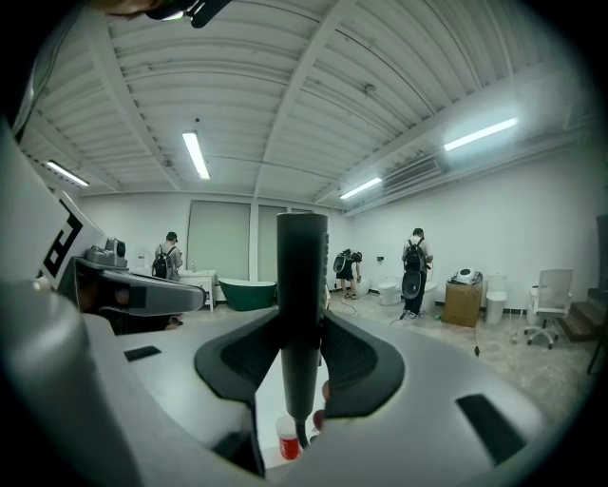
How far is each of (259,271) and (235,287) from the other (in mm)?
1011

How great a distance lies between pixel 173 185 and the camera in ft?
8.12

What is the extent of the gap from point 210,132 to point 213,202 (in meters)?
2.16

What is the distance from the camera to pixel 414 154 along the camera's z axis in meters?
2.01

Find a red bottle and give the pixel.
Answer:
(287, 441)

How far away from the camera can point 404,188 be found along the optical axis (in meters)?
2.70

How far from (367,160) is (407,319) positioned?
299.9 centimetres

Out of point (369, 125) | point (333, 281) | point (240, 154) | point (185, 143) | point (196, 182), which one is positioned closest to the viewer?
point (185, 143)

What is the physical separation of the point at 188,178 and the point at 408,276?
16.249ft

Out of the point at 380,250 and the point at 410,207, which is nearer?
the point at 410,207

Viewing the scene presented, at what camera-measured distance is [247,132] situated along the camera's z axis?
5.681 feet

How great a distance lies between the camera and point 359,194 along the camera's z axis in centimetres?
378.6

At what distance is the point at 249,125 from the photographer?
5.240 ft

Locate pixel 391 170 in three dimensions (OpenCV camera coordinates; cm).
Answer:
(191.0, -152.2, 265.1)

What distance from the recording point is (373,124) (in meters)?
1.56

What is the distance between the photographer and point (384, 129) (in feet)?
5.33

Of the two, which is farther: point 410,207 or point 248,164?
point 410,207

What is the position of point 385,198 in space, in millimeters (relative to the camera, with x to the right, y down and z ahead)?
(1996, -1046, 3174)
